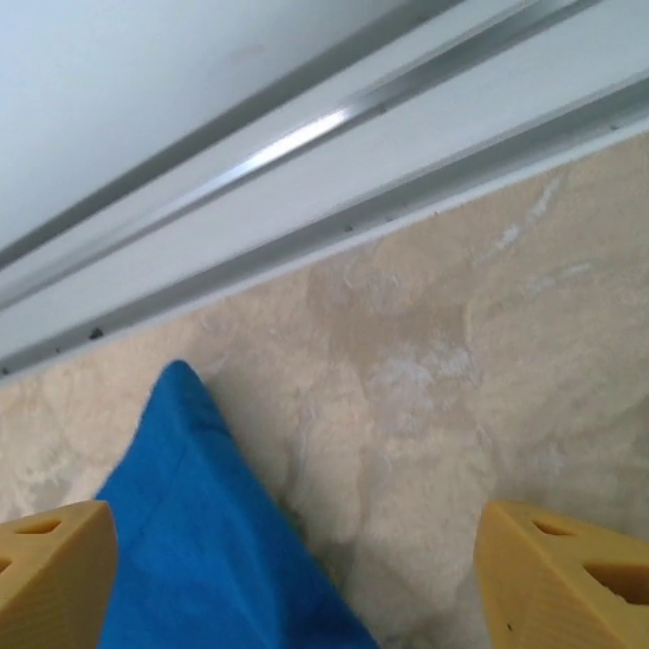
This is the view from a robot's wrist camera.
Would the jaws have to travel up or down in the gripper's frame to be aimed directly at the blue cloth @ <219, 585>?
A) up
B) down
B) down

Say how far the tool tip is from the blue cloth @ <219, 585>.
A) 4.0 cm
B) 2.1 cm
A) 4.0 cm

